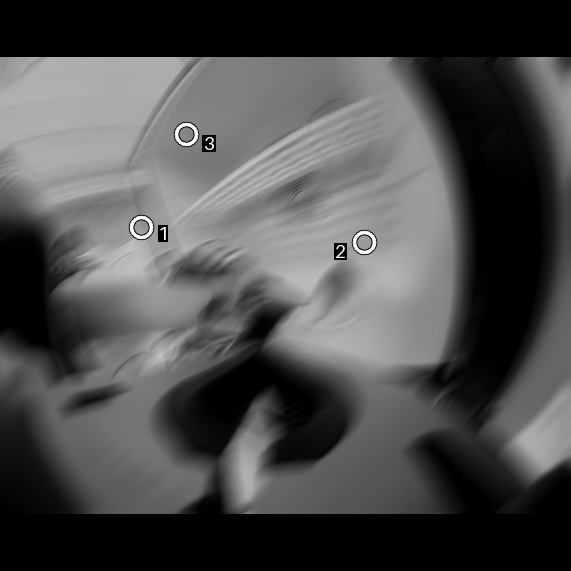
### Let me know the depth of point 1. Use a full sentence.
As far as I can tell, point 1 is 195.8 cm from the camera.

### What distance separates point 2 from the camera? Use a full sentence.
Along the camera's viewing axis, point 2 is 30.2 cm out.

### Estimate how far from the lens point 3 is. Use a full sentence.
Relative to the camera, point 3 sits at a depth of 18.2 cm.

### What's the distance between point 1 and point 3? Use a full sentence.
The distance separating point 1 and point 3 is roughly 290.8 cm.

